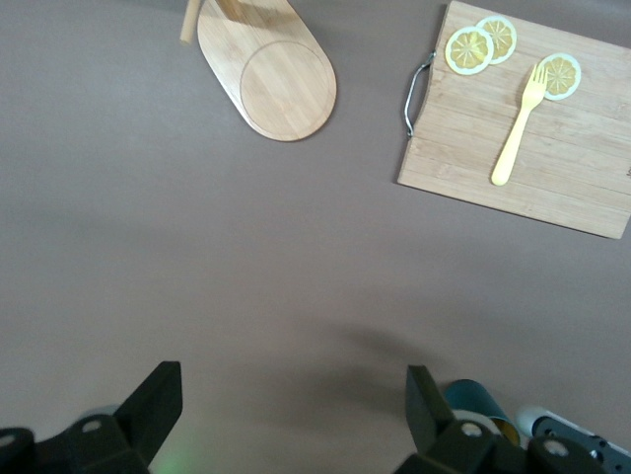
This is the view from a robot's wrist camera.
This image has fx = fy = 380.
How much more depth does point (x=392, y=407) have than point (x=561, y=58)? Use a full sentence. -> Along the viewing axis, point (x=392, y=407) lies beyond point (x=561, y=58) by 111 millimetres.
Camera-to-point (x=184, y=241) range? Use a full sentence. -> From the viewpoint of this photo, point (x=184, y=241) is 562 millimetres away.
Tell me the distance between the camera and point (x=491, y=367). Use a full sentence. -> Along the camera's viewing axis, point (x=491, y=367) is 592 millimetres out.
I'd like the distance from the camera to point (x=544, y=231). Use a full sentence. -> The camera depth at point (x=544, y=231) is 551 millimetres.
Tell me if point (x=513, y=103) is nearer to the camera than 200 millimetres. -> no
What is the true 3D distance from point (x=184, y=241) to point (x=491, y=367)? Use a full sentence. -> The actual distance between point (x=184, y=241) and point (x=491, y=367) is close to 507 millimetres.
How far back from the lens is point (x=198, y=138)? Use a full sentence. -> Measured from the camera, point (x=198, y=138) is 535 millimetres away.
